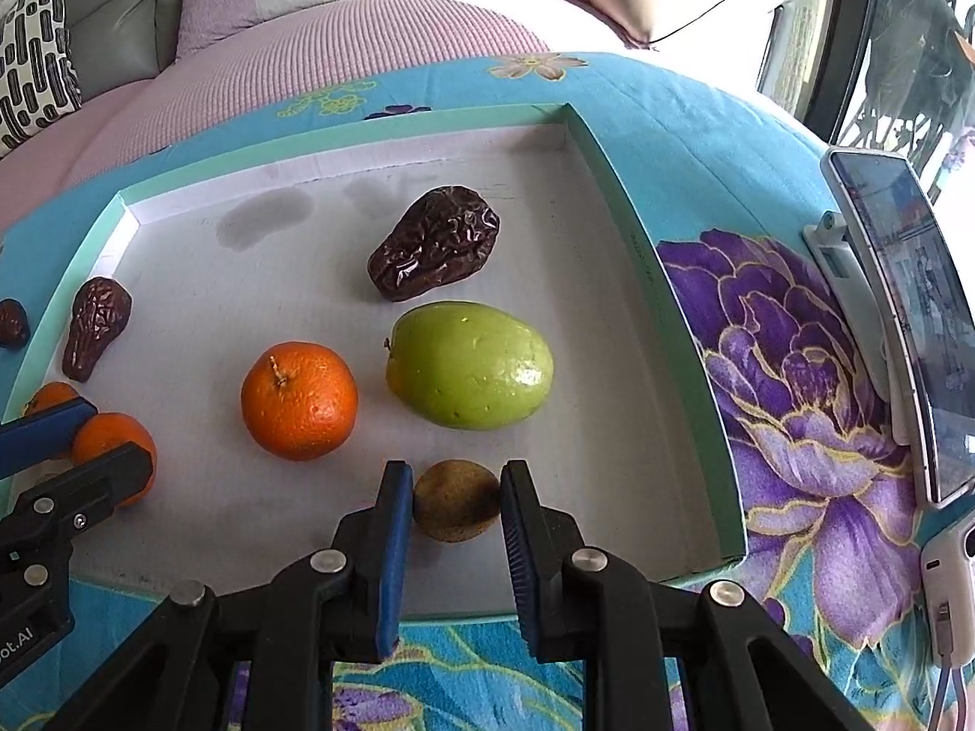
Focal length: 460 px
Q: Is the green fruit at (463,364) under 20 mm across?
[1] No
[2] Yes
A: [1]
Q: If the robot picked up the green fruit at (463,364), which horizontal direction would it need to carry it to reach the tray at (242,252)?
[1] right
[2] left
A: [2]
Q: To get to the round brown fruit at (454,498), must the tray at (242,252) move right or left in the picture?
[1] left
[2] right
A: [2]
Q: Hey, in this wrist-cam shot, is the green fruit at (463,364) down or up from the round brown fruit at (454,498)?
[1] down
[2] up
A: [2]
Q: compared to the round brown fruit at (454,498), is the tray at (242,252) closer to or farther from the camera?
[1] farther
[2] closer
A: [1]
